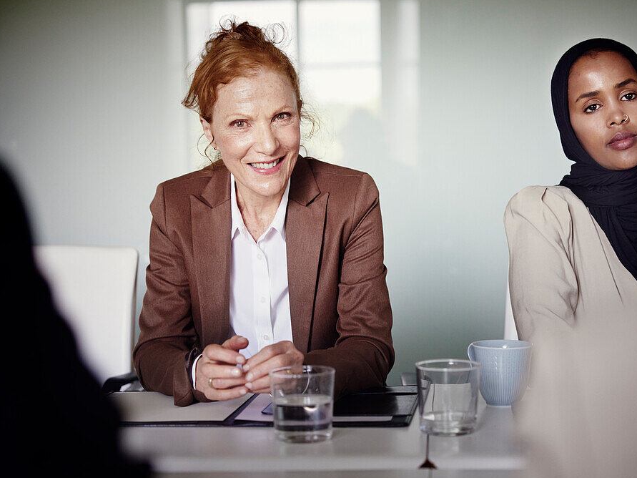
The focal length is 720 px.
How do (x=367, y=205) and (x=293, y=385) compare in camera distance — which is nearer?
(x=293, y=385)

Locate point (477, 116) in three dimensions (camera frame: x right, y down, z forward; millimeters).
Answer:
(691, -534, 3103)

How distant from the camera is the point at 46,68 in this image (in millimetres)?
3275

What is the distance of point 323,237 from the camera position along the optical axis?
1.64 metres

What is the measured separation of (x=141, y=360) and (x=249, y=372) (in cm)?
38

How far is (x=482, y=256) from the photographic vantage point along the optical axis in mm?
3105

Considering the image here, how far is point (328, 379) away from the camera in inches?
39.1

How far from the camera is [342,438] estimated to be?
975mm

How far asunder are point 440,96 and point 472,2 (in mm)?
427

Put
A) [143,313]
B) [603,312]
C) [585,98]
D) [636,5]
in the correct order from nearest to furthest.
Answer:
1. [603,312]
2. [143,313]
3. [585,98]
4. [636,5]

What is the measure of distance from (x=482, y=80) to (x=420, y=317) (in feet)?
3.50

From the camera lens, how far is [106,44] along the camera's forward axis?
10.6 feet

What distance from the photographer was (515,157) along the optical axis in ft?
10.1

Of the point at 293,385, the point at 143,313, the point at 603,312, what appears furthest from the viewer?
the point at 143,313

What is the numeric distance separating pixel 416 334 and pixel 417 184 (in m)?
0.66

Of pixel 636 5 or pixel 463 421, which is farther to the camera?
pixel 636 5

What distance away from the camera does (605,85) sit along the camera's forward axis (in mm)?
2056

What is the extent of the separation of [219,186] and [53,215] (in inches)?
73.8

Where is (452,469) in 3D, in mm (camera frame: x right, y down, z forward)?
(160, 276, 858)

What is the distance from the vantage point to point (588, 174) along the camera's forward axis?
81.6 inches

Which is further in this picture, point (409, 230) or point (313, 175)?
point (409, 230)

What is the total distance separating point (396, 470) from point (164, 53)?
2722 millimetres

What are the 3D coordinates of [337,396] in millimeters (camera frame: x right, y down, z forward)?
(31, 261, 1188)
